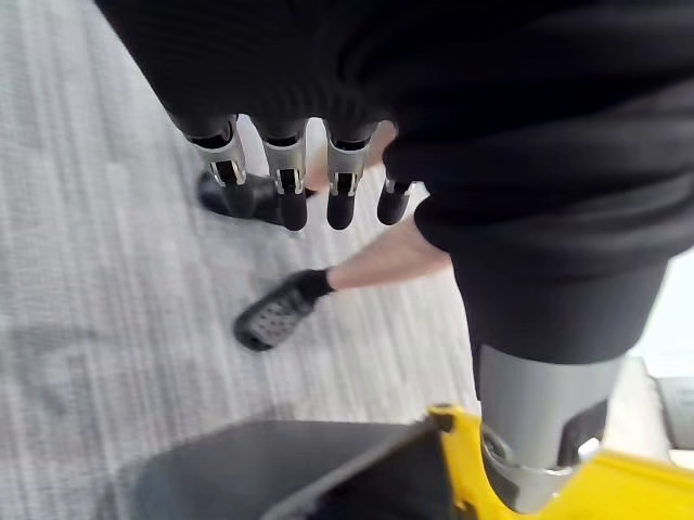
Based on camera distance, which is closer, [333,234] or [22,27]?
[22,27]

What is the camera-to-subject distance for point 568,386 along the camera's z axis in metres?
0.081

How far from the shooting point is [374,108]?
2.82 inches

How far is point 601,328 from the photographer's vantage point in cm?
7.1

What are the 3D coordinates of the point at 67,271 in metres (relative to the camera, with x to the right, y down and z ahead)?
(-0.400, 0.003, 0.455)

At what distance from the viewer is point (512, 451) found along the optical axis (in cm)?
9.8

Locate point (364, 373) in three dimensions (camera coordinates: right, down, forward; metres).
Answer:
(0.024, 0.259, 0.819)

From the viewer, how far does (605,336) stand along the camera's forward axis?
73mm

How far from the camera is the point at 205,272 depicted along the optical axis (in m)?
0.590

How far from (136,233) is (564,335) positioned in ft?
1.988

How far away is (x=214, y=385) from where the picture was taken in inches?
22.00

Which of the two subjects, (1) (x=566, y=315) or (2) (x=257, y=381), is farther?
(2) (x=257, y=381)

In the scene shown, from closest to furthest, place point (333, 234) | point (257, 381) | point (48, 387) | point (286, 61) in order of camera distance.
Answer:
point (286, 61), point (48, 387), point (257, 381), point (333, 234)

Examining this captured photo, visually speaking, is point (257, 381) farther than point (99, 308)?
Yes

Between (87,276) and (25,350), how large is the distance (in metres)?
0.115

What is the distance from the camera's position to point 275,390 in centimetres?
63.8

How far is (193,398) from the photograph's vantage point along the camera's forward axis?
1.741 ft

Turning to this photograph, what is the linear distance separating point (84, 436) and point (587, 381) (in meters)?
0.572

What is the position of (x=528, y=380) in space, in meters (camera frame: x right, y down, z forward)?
(0.043, 0.028, 0.082)

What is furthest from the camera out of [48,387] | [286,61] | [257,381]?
[257,381]

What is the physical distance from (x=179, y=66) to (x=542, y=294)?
0.091 metres

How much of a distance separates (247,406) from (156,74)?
0.613 m

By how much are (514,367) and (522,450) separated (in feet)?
0.108
